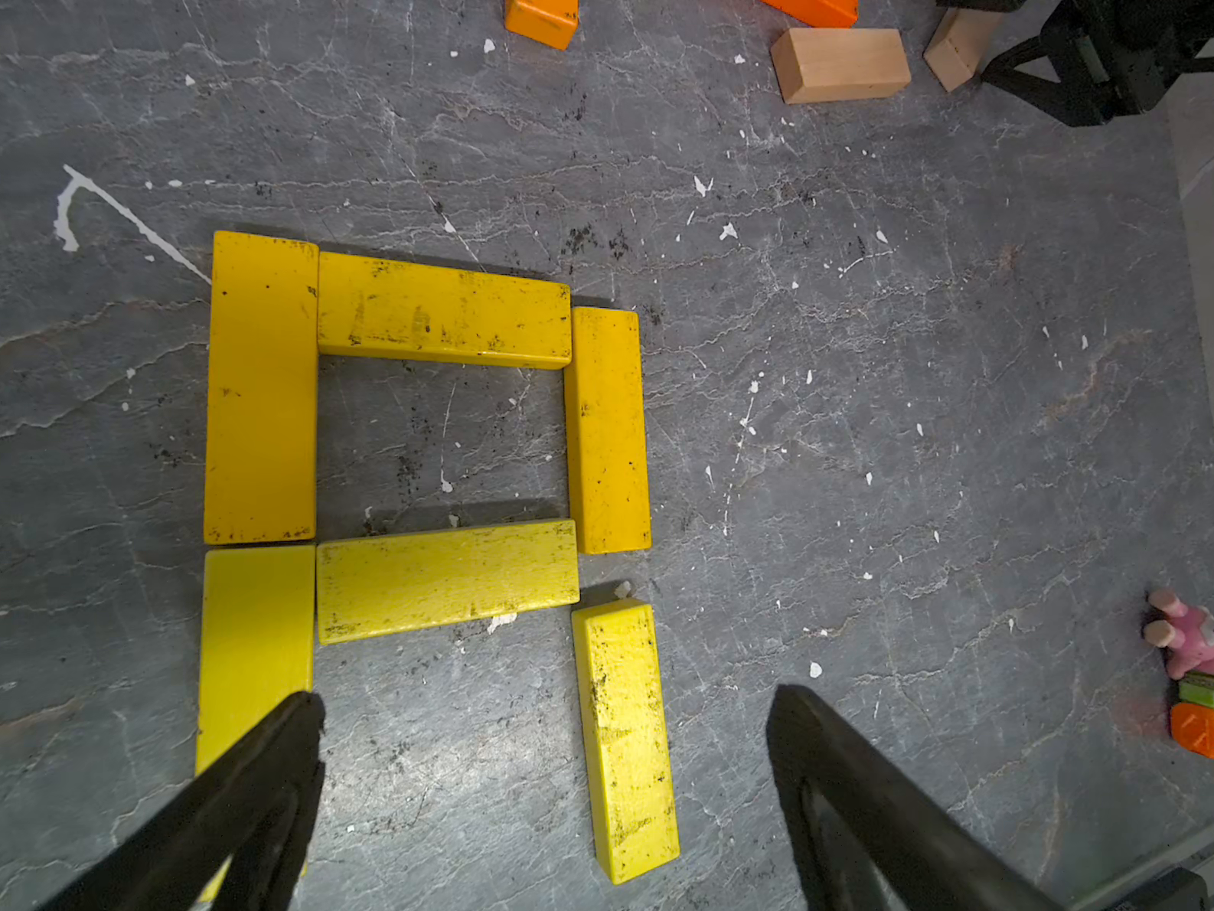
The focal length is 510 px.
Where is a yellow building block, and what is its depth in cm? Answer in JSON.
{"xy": [405, 311], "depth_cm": 17.6}
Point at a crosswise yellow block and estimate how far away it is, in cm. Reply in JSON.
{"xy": [624, 729], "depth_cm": 19.2}
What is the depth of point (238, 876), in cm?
7.9
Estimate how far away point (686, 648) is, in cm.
22.2
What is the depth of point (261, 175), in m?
0.178
